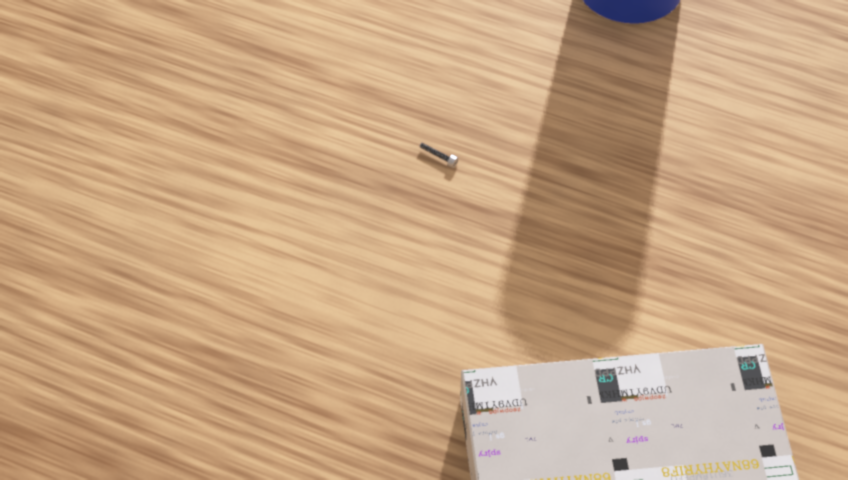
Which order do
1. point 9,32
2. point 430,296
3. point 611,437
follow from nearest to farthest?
1. point 611,437
2. point 430,296
3. point 9,32

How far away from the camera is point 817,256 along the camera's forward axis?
0.724m

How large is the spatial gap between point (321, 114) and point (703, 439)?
0.244 meters

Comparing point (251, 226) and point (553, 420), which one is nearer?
point (553, 420)

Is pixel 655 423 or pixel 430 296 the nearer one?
pixel 655 423

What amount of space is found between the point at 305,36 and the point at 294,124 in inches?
2.18

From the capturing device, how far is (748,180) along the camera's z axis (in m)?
0.748

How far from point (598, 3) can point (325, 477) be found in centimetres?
28.0

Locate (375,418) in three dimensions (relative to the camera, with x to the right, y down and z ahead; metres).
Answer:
(-0.020, 0.073, 0.675)

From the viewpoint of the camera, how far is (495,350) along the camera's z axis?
0.694 m

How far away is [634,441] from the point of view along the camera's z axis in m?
0.642

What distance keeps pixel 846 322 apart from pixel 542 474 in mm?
163

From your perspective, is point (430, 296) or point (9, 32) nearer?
point (430, 296)

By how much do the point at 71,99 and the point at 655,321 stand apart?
0.292 meters

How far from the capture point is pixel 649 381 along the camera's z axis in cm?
65.8

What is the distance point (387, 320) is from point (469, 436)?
77 millimetres

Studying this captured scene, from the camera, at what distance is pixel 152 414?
0.675m

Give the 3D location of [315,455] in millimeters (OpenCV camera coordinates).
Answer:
(-44, 87, 665)

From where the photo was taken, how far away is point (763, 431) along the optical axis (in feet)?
2.117

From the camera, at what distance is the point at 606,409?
0.650 m

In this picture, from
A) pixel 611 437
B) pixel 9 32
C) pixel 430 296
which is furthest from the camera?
pixel 9 32

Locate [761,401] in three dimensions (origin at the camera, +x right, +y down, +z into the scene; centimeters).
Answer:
(13.4, 6.4, 65.3)

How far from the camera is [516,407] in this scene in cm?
65.1
